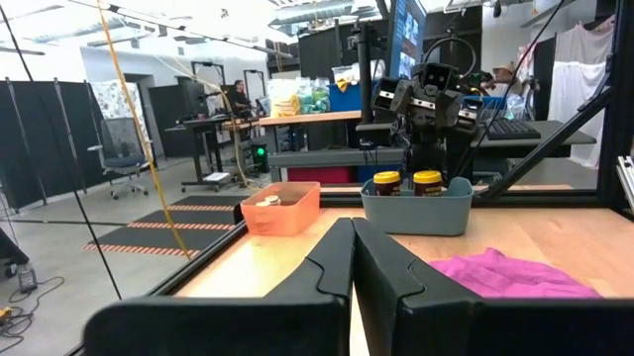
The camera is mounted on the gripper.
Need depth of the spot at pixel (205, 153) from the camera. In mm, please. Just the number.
4931
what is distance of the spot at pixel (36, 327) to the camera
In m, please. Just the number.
1.812
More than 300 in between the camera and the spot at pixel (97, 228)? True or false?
false
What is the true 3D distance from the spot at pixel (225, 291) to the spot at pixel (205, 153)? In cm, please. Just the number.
478.2
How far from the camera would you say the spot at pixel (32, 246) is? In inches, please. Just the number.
119.2
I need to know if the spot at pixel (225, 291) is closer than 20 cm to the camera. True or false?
false
